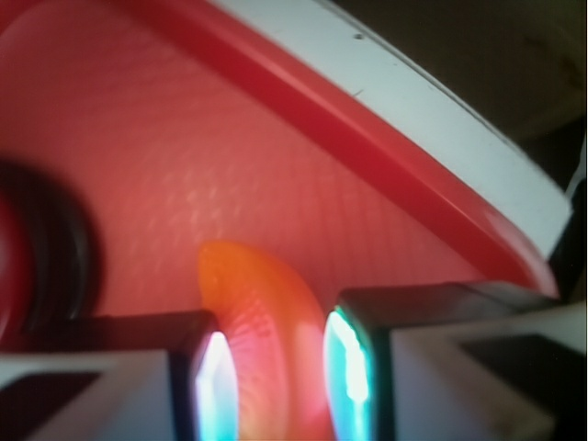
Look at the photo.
Input: the depth at the surface at (95, 303) (inches)?
Output: about 4.4 in
Input: Please tell me whether the surface at (118, 102) or the surface at (15, 256) is farther from the camera.
Output: the surface at (118, 102)
Input: Distance between the surface at (360, 175) and the surface at (95, 303) please
[inches]
Output: about 4.5 in
Input: Any idea how far the surface at (562, 227) is from the surface at (118, 102) (inches)?
Output: about 8.0 in
Input: Depth estimate for the surface at (359, 198), please. [inches]
Output: about 4.7 in
Input: Depth of the surface at (360, 175) from the viewer (inches)?
Output: about 4.7 in
